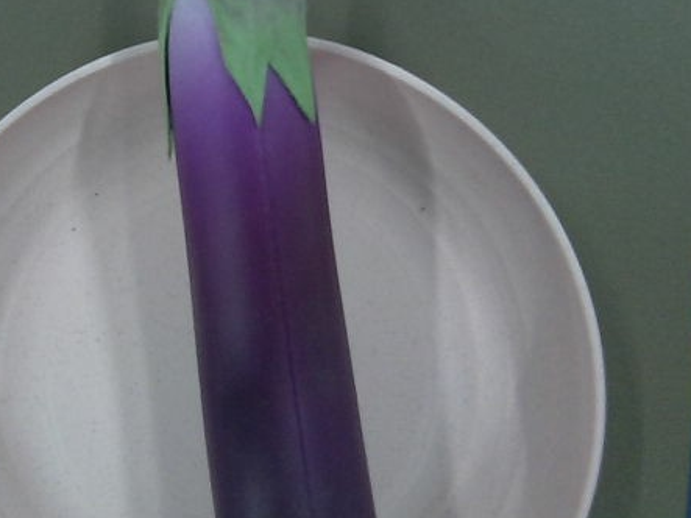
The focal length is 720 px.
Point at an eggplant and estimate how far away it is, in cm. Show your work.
Position in the image: (276, 379)
Endpoints: (181, 197), (324, 177)
Apparent size = sqrt((324 - 181)^2 + (197 - 177)^2) = 144 px
True size: about 3.3 cm
Depth = focal length * true size / apparent size = 720 * 3.3 / 144 = 16.5 cm
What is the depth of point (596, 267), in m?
0.217
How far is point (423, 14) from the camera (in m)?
0.223
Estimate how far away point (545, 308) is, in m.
0.201
